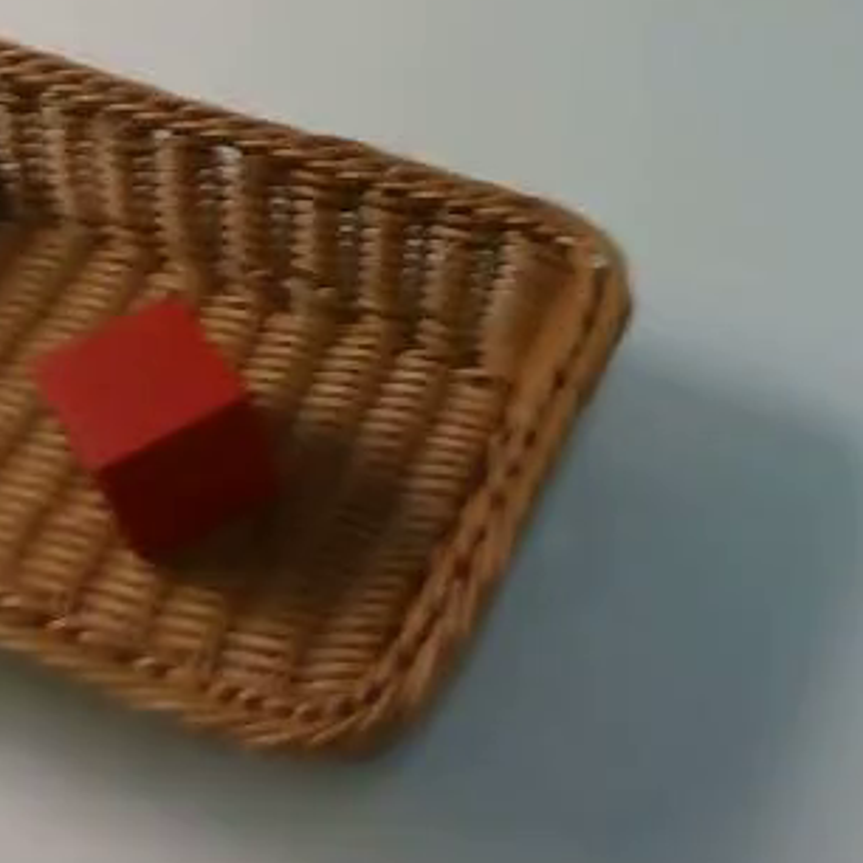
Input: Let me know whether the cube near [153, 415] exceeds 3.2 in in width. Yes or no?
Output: no
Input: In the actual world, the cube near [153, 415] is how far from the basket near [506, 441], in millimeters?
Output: 105 mm
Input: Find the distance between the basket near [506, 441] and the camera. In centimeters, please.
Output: 48.9 cm
